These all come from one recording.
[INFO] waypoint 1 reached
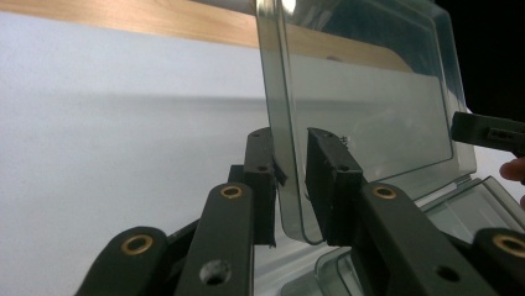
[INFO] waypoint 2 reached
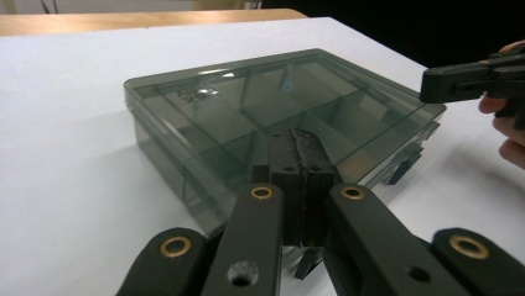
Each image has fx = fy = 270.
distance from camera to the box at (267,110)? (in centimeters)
18.0 cm
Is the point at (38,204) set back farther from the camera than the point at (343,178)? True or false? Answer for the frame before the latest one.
true
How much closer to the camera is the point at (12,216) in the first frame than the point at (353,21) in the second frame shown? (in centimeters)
98.5 cm
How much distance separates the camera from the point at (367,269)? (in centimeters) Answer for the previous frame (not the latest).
6.5 cm
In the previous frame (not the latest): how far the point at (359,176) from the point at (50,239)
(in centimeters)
10.4 cm
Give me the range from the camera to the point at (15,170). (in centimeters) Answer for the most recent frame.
15.0 cm
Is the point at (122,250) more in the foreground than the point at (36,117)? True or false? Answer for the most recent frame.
true
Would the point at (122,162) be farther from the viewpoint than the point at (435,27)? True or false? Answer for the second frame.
false
